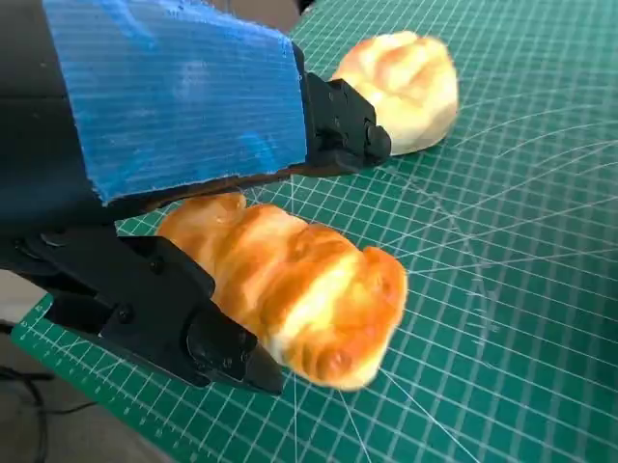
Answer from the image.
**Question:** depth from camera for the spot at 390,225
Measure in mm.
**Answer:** about 198 millimetres

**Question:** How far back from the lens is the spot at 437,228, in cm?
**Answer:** about 19.3 centimetres

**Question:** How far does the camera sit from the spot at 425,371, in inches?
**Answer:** about 6.1 inches

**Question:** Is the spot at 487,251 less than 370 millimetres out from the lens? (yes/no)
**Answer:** yes

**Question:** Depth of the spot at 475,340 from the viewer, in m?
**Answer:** about 0.159 metres

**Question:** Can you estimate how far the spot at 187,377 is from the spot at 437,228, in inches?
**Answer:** about 5.8 inches

